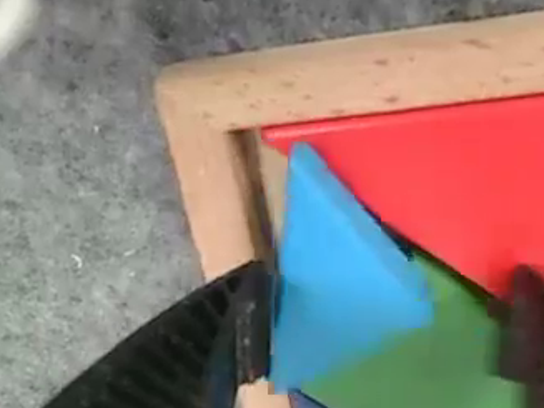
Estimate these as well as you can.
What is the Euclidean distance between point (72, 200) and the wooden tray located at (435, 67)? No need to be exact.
Looks like 0.07 meters.

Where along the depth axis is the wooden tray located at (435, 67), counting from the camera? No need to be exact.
I'd say 0.11 meters.

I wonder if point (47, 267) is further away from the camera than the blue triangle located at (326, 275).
yes

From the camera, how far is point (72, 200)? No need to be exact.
The camera is 0.14 meters from point (72, 200).

